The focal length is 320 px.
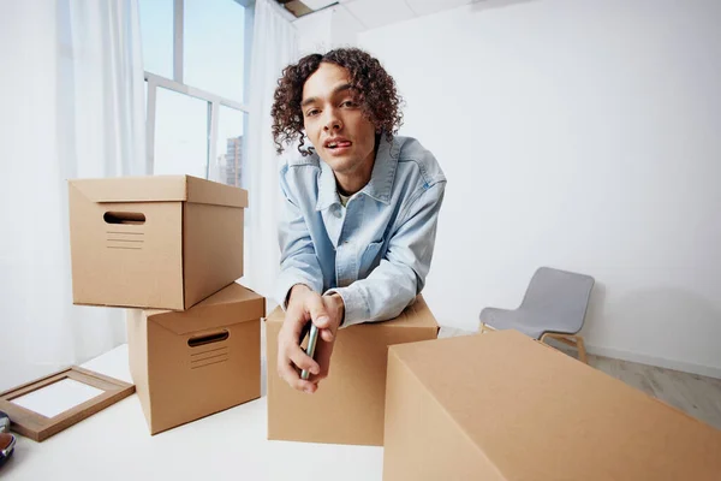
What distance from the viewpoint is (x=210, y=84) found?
2393 mm

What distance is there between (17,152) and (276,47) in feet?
6.56

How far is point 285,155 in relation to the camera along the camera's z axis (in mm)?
2885

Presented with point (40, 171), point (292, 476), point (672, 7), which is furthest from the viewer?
point (672, 7)

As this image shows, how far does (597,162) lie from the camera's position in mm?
2064

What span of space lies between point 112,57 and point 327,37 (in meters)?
1.65

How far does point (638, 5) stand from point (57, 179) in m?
3.23

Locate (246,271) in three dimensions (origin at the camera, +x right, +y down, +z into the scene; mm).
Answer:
(-973, 262, 2771)

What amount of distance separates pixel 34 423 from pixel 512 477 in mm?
717

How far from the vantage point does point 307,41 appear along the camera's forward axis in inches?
114

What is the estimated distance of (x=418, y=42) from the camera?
2.55 metres

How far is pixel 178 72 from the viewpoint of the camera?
2.12 m

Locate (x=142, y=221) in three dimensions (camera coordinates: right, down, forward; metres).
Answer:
(-0.45, -0.04, 0.66)

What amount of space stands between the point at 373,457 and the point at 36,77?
189 cm

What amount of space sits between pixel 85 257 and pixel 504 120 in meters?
2.44

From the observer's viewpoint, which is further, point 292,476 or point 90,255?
point 90,255

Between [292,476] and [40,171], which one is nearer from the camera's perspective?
[292,476]

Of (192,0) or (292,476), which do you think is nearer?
(292,476)

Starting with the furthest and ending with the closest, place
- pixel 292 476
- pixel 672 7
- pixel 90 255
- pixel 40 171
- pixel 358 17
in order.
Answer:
1. pixel 358 17
2. pixel 672 7
3. pixel 40 171
4. pixel 90 255
5. pixel 292 476

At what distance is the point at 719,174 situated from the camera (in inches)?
71.9

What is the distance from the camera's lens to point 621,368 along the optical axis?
1966 millimetres

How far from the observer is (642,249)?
6.54ft

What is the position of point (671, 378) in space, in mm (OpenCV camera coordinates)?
(1792, 794, 1866)
